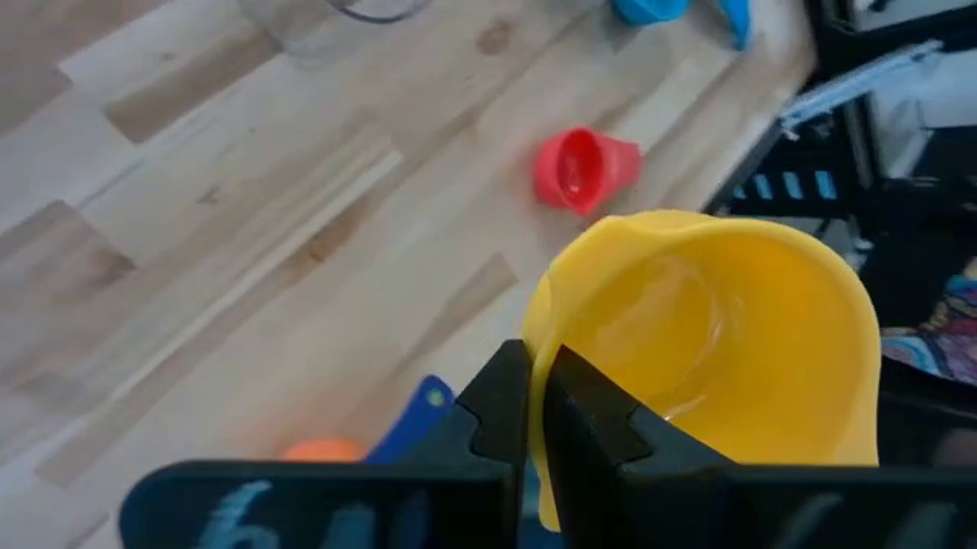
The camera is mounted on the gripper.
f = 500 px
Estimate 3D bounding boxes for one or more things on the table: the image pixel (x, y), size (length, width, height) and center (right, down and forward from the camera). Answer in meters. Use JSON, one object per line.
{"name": "orange plastic object", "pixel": [576, 170], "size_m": [0.110, 0.060, 0.036], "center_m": [0.077, -0.078, 0.386]}

